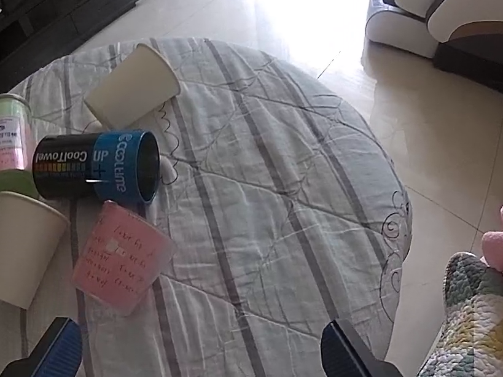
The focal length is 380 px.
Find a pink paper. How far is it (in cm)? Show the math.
Position in the image: (126, 253)
Opposite edges: (99, 299), (143, 219)
Size in the image = sqrt((143 - 99)**2 + (299 - 219)**2) = 91 px
True size ~ 6.6 cm
Depth = focal length * true size / size in the image = 380 * 6.6 / 91 = 27.6 cm
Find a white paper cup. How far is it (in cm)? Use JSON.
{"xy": [27, 231], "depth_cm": 28.9}
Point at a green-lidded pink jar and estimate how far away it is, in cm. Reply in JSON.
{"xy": [7, 142], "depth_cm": 33.8}
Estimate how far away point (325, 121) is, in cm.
36.1
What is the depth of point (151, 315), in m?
0.295
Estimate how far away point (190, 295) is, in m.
0.299
